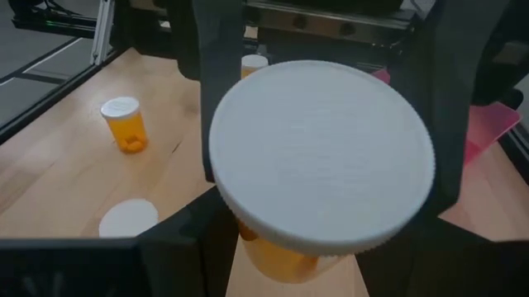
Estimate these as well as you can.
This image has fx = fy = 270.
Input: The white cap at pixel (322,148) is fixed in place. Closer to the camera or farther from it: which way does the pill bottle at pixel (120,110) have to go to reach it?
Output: Closer.
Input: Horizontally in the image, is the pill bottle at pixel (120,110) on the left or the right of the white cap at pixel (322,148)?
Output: Left.
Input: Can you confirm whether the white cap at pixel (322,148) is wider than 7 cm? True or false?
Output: False.
